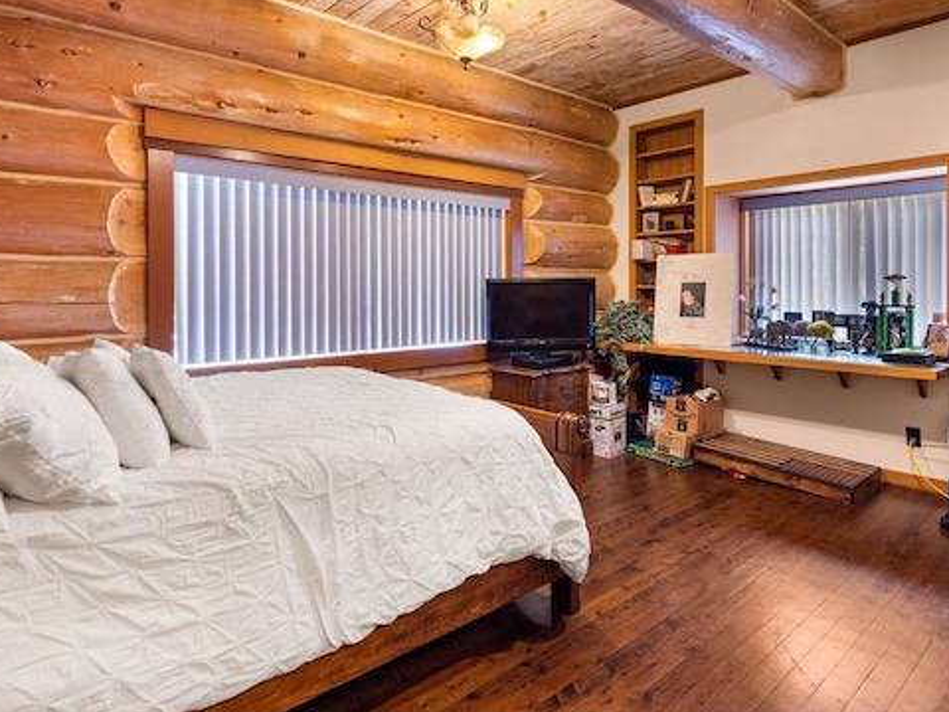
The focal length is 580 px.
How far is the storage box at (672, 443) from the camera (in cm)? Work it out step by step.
Endpoints: (653, 436), (693, 446)
Real size ≈ 28.5 cm
Apparent size = √((693 - 653)² + (446 - 436)²) = 41 px
Distance from the camera = focal length · real size / apparent size = 580 · 28.5 / 41 = 403.2 cm
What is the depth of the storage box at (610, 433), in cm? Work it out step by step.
Endpoints: (608, 412), (608, 459)
Real size ≈ 34.2 cm
Apparent size = 459 - 412 = 47 px
Distance from the camera = focal length · real size / apparent size = 580 · 34.2 / 47 = 422.0 cm
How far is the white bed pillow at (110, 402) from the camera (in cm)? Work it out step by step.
Endpoints: (82, 350), (158, 464)
Real size ≈ 36.1 cm
Apparent size = √((158 - 82)² + (464 - 350)²) = 137 px
Distance from the camera = focal length · real size / apparent size = 580 · 36.1 / 137 = 152.8 cm
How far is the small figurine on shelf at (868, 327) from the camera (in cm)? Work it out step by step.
Endpoints: (867, 300), (866, 354)
Real size ≈ 34.6 cm
Apparent size = √((867 - 866)² + (354 - 300)²) = 54 px
Distance from the camera = focal length · real size / apparent size = 580 · 34.6 / 54 = 371.6 cm
